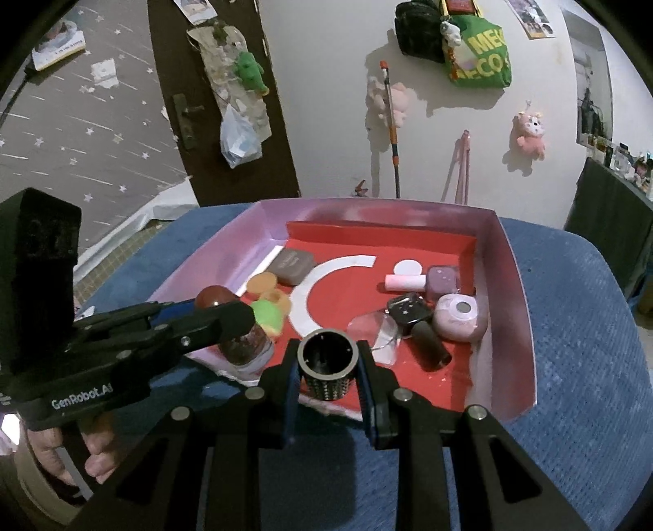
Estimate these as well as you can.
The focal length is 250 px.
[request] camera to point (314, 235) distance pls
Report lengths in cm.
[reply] 34.3 centimetres, roughly.
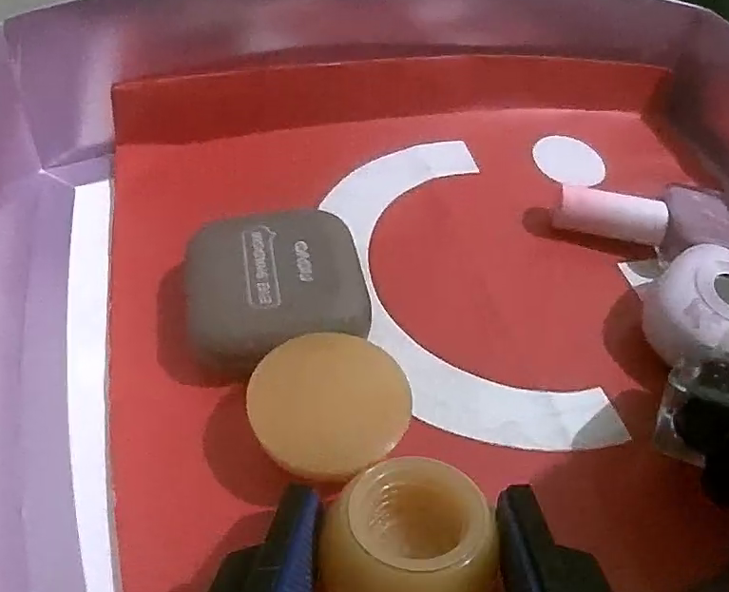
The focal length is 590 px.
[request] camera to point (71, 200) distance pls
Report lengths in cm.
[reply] 19.7 centimetres, roughly.
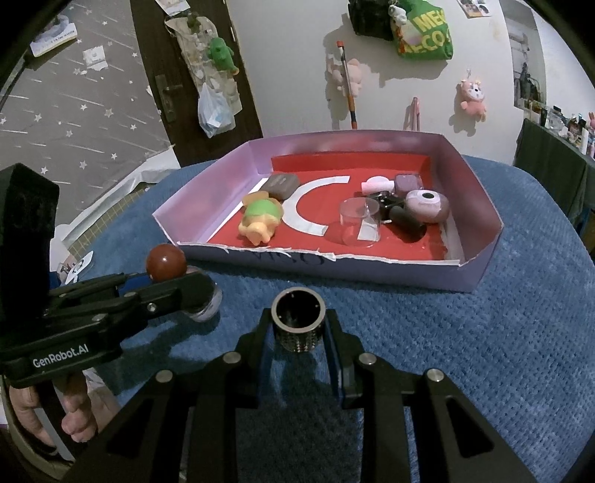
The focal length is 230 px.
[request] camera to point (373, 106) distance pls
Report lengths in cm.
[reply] 110.7 centimetres, roughly.
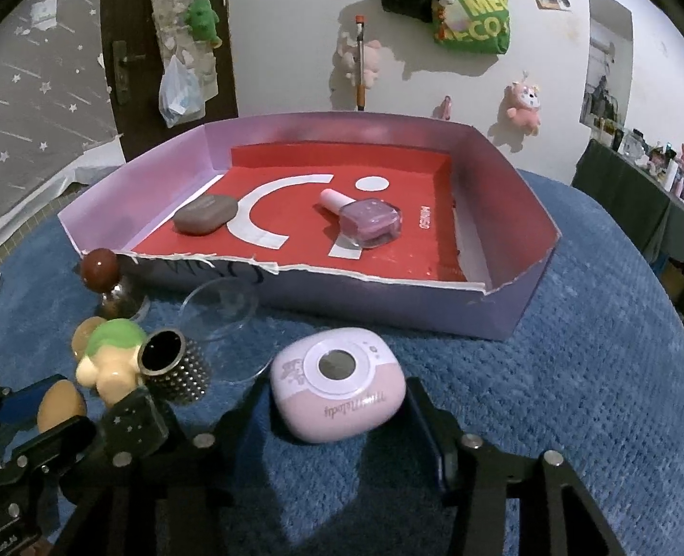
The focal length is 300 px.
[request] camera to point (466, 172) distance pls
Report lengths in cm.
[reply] 26.3 centimetres, roughly.
